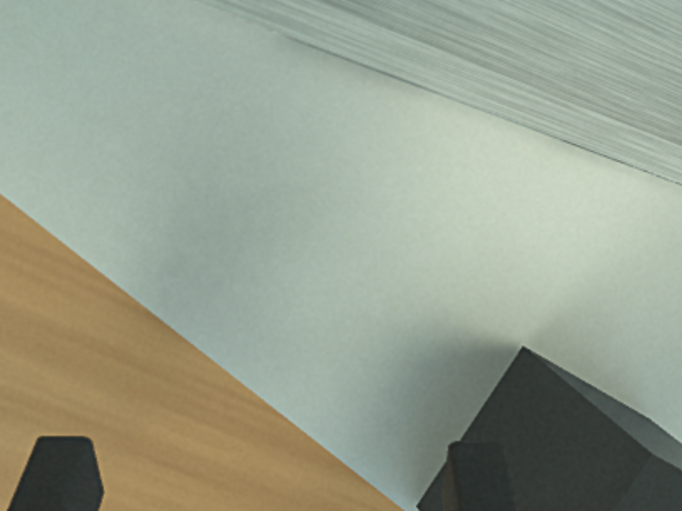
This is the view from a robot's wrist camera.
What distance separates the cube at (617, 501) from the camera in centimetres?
approx. 14.3 cm

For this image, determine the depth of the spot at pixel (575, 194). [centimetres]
approx. 17.5 cm

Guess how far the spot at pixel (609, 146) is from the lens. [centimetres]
approx. 15.7 cm

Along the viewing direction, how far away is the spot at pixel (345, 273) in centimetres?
approx. 16.5 cm

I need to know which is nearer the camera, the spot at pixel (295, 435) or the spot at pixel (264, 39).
the spot at pixel (264, 39)

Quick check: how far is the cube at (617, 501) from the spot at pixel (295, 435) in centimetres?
approx. 6.8 cm

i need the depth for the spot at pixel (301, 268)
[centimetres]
approx. 16.1 cm

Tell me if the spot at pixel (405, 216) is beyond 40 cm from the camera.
no

